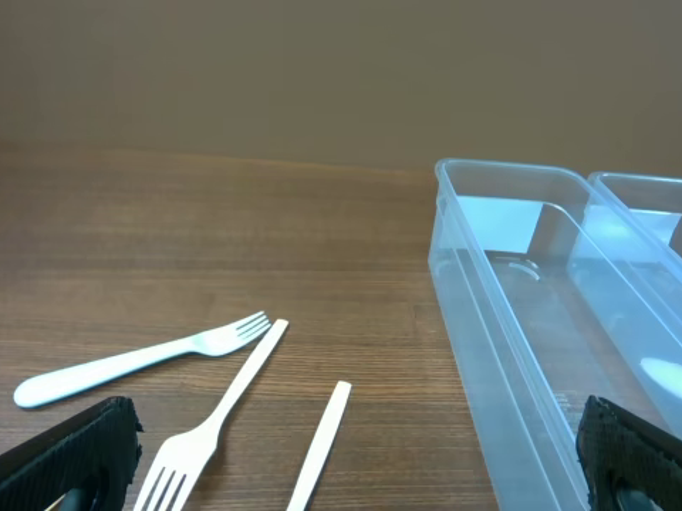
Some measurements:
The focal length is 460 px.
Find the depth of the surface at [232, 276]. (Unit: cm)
40.2 cm
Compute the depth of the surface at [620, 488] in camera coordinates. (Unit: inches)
3.1 in
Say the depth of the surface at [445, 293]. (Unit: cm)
37.6 cm
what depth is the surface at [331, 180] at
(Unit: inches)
22.7 in
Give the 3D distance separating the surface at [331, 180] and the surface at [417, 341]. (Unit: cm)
28.4 cm
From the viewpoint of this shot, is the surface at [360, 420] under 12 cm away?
no
